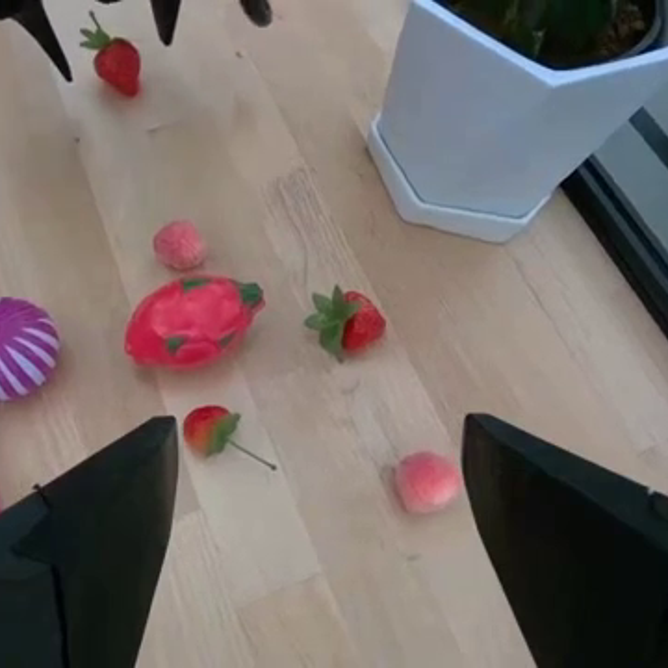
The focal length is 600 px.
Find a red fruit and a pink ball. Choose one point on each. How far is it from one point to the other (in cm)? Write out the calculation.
Red fruit: at (346, 318), depth ≈ 32.9 cm
Pink ball: at (425, 474), depth ≈ 30.3 cm
Difference in the image plane ≈ 8.8 cm
Depth difference = 32.9 - 30.3 = 2.6 cm
Total distance = √(difference in the image plane² + depth difference²) = √(8.8² + 2.6²) = 9.2 cm
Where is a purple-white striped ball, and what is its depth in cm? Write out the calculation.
Pixel: (4, 340)
Opposite edges: (2, 297), (2, 399)
Apparent size = 399 - 297 = 102 px
Real size ≈ 5.2 cm
Depth = focal length · real size / apparent size = 600 · 5.2 / 102 = 30.6 cm
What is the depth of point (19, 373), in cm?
30.0
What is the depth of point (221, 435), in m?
0.313
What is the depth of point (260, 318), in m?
0.355
